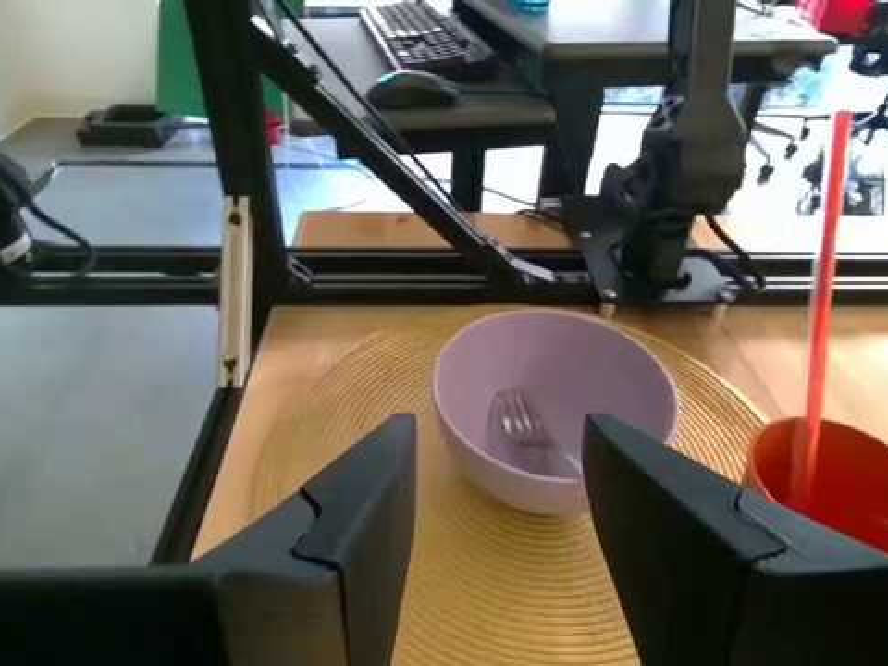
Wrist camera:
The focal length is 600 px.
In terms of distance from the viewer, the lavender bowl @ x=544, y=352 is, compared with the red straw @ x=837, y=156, farther.
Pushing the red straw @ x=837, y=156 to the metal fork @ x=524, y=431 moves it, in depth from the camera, farther
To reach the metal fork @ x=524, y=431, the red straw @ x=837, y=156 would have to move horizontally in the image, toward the left.
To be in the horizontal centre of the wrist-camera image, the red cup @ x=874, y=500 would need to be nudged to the left.
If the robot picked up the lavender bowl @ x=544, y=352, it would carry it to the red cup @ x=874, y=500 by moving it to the right in the frame.
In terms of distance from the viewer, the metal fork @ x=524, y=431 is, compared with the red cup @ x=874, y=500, farther.
